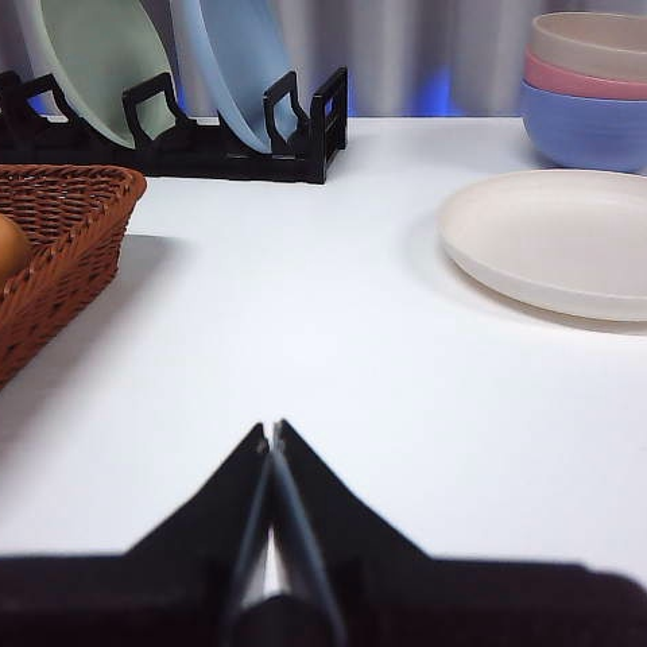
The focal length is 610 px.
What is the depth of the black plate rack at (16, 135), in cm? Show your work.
True span ≈ 9.2 cm
Edge pixels: (147, 81), (148, 174)
Apparent span = sqrt((148 - 147)^2 + (174 - 81)^2) = 93 px
Depth = focal length * true span / apparent span = 610 * 9.2 / 93 = 60.3 cm
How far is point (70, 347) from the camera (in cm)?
35.7
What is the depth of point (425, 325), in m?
0.356
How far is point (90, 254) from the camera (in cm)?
35.3
